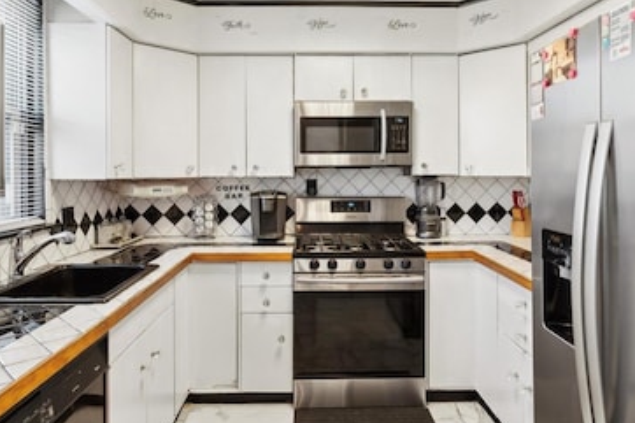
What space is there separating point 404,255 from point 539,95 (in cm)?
136

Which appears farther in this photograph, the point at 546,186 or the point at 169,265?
the point at 169,265

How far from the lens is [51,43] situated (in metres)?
2.29

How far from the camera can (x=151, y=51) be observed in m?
2.64

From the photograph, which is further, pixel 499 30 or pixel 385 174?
pixel 385 174

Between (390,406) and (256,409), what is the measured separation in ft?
2.59

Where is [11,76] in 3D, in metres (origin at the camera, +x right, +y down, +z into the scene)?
(-1.46, -0.65, 2.05)

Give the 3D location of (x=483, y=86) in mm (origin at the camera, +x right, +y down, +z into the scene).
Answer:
(1071, -811, 2815)

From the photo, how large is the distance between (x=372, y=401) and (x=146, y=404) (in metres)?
1.33

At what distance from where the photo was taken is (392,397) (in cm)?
268

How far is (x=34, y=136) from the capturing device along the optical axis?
223 centimetres

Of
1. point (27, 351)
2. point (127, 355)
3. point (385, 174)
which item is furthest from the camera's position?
point (385, 174)

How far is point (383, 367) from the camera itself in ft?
8.75

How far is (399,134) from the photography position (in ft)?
9.35

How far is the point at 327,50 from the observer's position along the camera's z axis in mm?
2834

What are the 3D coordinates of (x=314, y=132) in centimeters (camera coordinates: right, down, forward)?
(-2, -52, 285)

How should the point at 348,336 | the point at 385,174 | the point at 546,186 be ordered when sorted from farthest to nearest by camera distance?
the point at 385,174 > the point at 348,336 > the point at 546,186

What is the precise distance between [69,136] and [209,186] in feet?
3.40

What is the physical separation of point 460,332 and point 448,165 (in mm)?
1052

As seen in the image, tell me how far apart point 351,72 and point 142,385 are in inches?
84.7

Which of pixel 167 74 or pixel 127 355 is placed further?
pixel 167 74

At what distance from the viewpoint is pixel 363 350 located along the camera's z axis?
2658mm

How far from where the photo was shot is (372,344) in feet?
8.73
